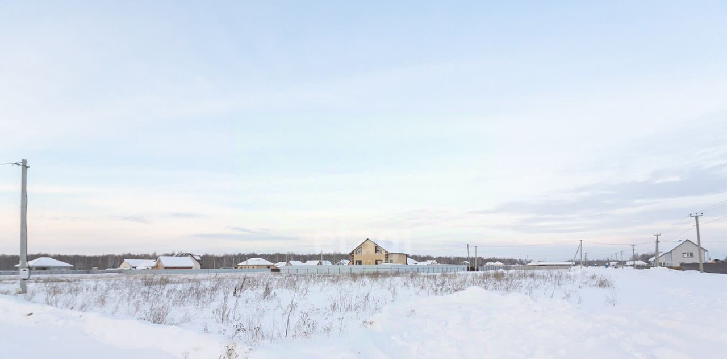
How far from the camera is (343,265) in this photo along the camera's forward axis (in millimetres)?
51719

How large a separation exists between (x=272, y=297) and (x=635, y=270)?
51.2 m

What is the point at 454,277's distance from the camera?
2828cm

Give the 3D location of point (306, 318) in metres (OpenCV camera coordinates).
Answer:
(-1.37, 3.37, 10.39)

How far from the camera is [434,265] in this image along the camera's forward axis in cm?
5919

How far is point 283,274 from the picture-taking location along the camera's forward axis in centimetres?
4294

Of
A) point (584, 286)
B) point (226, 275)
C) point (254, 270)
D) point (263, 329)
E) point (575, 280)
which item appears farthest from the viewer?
point (254, 270)

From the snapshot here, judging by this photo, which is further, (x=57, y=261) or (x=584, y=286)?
(x=57, y=261)

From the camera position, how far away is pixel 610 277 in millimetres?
30547

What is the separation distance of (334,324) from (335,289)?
357 inches

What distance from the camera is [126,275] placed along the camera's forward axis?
5266 centimetres

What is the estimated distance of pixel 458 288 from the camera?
1762 centimetres

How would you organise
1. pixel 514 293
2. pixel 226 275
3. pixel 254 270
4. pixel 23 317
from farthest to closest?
1. pixel 254 270
2. pixel 226 275
3. pixel 514 293
4. pixel 23 317

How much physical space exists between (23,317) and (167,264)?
7656 cm

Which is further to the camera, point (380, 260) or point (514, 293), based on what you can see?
point (380, 260)

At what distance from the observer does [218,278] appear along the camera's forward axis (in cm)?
2881

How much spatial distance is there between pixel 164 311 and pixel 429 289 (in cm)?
1095

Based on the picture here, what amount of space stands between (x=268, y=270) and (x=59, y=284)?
38.7m

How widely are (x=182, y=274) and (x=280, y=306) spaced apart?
39510 millimetres

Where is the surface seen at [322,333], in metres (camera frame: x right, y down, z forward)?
(-0.83, 3.12, 8.70)

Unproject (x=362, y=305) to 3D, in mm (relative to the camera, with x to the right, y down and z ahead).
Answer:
(-26, 3792, 12898)

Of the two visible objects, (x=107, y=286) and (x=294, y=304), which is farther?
(x=107, y=286)

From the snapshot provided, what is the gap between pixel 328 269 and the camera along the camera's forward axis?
163ft
